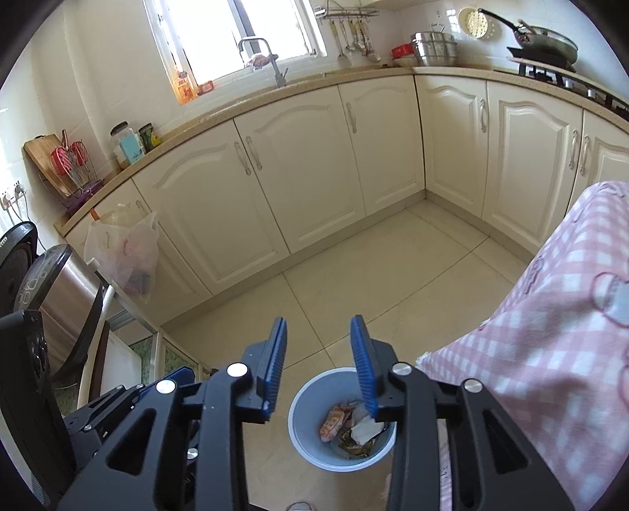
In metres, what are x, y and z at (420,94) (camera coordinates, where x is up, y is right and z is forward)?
(0.822, 0.499, 0.886)

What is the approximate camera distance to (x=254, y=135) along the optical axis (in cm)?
76.7

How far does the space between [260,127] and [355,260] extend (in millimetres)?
711

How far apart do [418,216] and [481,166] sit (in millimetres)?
469

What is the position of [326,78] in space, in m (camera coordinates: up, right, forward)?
(0.706, 0.037, 0.730)

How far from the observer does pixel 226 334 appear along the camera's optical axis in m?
1.00

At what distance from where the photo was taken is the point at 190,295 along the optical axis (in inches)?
40.31

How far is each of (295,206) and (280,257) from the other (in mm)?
257

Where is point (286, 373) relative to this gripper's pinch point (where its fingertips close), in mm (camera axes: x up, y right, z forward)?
(-360, -111, 680)

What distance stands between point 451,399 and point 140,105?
156.2cm

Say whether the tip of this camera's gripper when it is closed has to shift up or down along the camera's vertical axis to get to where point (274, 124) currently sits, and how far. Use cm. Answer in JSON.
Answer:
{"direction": "up", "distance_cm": 54.4}

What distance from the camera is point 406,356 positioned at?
74.2cm

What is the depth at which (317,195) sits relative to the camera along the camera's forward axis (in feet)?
3.37

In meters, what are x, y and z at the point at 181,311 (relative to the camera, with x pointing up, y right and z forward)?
(-0.237, -0.668, 1.045)

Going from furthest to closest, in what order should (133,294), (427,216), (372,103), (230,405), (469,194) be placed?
1. (427,216)
2. (469,194)
3. (372,103)
4. (133,294)
5. (230,405)

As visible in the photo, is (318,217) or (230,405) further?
(318,217)

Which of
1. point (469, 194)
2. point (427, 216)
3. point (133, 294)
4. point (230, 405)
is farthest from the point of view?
point (427, 216)

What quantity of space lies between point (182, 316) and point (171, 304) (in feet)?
0.33

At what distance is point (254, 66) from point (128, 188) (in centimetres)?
87.1

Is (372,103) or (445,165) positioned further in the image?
(445,165)

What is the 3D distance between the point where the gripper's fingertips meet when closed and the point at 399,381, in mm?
63

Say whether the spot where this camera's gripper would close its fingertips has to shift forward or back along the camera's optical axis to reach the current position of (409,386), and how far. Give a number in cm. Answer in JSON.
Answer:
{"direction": "back", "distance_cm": 6.1}

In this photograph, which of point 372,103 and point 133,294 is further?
point 372,103

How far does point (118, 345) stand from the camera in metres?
0.49

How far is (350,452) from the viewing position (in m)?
0.53

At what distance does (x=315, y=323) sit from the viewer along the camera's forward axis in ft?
3.08

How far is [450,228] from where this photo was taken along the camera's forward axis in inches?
43.61
